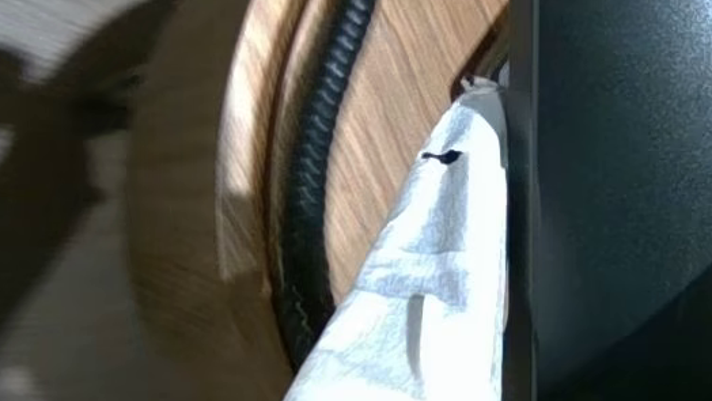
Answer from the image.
Q1. Give an estimate of the distance between the spot at pixel [310, 241] and the spot at pixel [368, 52]. Give it in centimeters.
A1. Somewhere around 7.1cm.

Q2. Estimate the distance between the camera and the spot at pixel [273, 4]. Give it in centimeters.
A2. Somewhere near 31.3cm.

Q3. Depth to the spot at pixel [224, 269], please. Give it in centimeters.
A3. Estimated at 31.1cm.

Q4. How much further from the camera does the spot at pixel [242, 113] appear to be than the spot at pixel [515, 124] (centimeters)?
A4. 22.1cm more distance.

